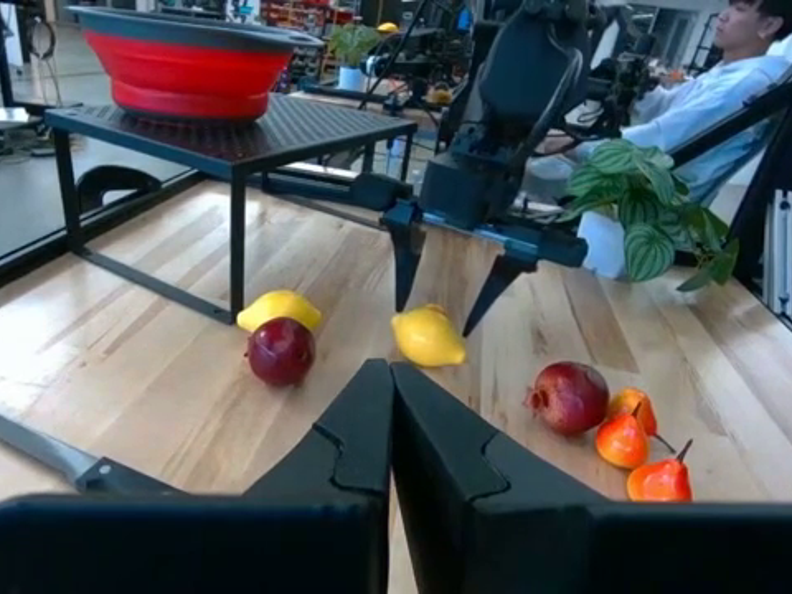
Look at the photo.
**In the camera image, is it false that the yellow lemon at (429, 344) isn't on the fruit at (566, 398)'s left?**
yes

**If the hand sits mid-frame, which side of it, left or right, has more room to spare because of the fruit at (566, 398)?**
left

